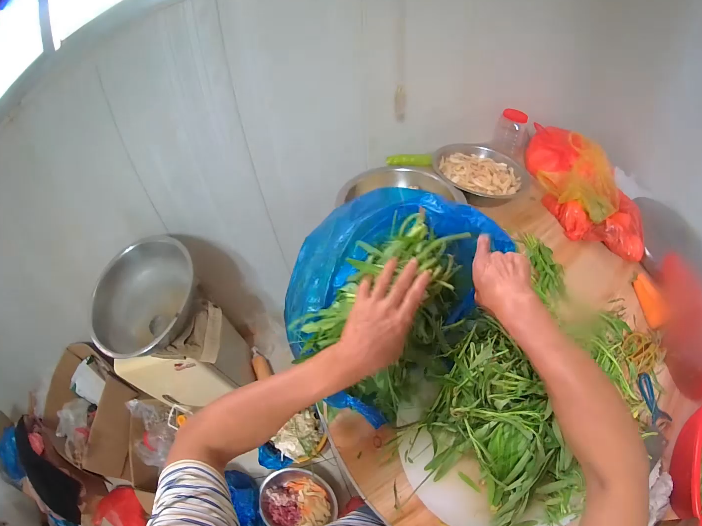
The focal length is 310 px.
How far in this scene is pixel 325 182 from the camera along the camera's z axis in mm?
989

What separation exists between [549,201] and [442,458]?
0.734 meters

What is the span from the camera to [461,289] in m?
0.542

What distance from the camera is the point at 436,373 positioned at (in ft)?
1.486

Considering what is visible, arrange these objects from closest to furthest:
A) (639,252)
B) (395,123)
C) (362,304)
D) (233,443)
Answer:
(233,443), (362,304), (639,252), (395,123)

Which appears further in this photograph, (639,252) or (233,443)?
(639,252)

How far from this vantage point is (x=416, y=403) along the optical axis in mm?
433

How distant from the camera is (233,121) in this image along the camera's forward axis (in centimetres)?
73.6

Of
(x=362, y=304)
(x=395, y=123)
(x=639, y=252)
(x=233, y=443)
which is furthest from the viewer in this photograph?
(x=395, y=123)

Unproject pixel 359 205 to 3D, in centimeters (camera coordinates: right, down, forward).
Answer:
(1.4, -10.3, 54.7)

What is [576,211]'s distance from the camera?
2.049 feet

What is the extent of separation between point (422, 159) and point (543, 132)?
46.0 centimetres

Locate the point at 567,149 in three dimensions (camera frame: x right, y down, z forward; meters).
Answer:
(0.681, -0.379, 0.749)

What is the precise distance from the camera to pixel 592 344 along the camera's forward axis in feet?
1.419

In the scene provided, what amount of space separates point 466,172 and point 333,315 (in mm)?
582

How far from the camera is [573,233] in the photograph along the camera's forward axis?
0.644 metres

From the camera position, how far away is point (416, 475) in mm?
365

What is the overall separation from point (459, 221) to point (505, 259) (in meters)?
0.105

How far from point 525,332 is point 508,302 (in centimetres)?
4.5

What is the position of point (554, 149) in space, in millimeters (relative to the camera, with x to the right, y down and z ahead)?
(650, -383, 785)

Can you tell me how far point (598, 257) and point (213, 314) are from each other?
3.535 ft

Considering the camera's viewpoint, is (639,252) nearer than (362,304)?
No
